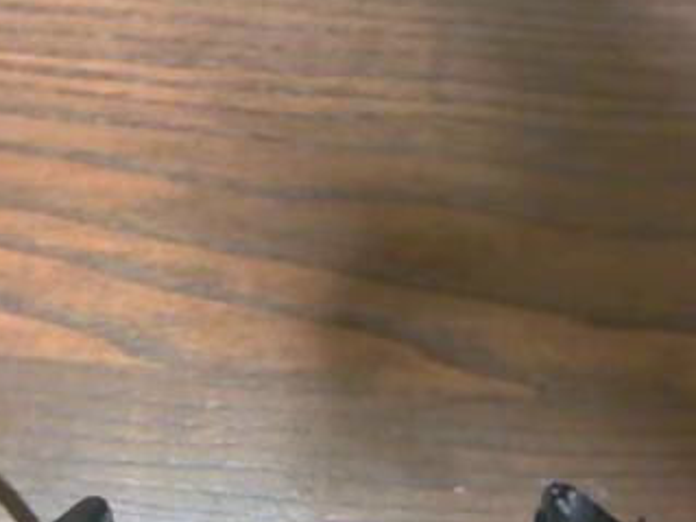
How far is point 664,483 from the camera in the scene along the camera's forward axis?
0.19 meters

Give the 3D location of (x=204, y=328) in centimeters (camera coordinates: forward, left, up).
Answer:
(19.6, 4.1, -1.9)

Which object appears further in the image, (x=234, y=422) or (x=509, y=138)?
(x=509, y=138)

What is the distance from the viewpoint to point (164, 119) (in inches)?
8.30

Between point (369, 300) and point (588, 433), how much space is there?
0.07m

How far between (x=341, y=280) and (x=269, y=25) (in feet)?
0.27

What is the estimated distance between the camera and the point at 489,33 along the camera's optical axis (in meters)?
0.22

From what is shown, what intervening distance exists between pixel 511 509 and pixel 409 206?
8.8cm

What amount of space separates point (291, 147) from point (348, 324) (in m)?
0.06

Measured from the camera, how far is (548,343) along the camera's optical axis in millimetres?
199

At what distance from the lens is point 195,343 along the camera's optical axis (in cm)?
19.5

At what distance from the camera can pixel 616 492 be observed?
190 millimetres

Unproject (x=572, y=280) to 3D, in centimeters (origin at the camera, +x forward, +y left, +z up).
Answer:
(20.3, -6.3, -0.6)

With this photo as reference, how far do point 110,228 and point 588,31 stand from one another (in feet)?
0.51

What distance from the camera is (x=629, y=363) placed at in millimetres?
198

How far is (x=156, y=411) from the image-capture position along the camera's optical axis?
0.19 m

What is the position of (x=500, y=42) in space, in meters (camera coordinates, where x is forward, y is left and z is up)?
(0.221, -0.046, 0.065)

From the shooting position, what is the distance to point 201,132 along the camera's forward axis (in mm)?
210

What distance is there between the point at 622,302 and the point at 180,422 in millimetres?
128

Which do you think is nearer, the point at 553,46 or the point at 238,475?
the point at 238,475
